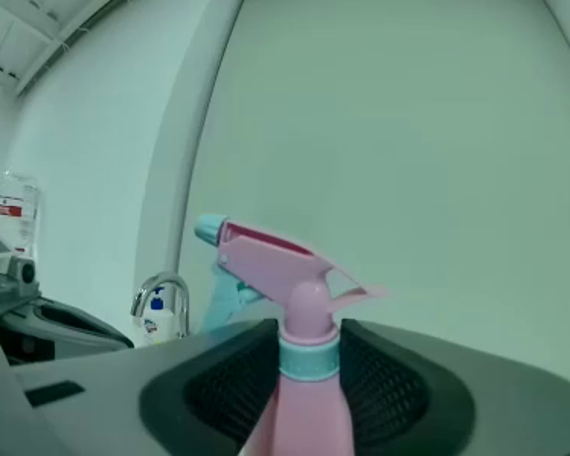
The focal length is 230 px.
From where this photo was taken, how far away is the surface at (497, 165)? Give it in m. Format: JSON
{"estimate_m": 0.477}
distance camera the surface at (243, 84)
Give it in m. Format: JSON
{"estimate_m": 0.780}
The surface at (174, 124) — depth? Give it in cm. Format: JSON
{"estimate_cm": 71.8}
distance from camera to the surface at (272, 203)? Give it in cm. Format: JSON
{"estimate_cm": 68.0}
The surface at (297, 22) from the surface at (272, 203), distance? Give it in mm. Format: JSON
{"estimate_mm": 781}
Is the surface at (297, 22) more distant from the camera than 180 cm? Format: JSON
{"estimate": false}
